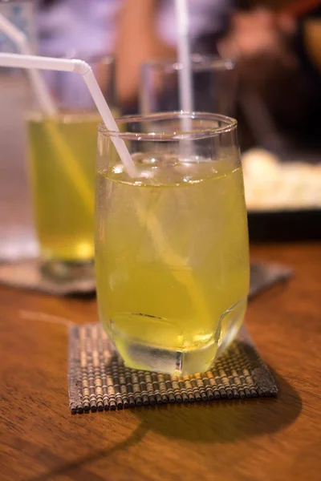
[request] What depth would a depth sensor at the camera report for pixel (76, 350) (inches)? A rough figure will do. Answer in JSON.
[reply] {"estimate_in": 21}
[request] How far does the camera sit from the glass rim near (172, 135) (inches)? A rough figure will do. Answer in JSON.
[reply] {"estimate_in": 18}
[request] distance camera the woven bamboo coaster near (156, 388)
I need it in inches. A rough figure will do. Answer in JSON.
[reply] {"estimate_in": 19}
[request] I'm checking: pixel (111, 296) further than 9 in from the camera? Answer in JSON.
[reply] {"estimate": true}
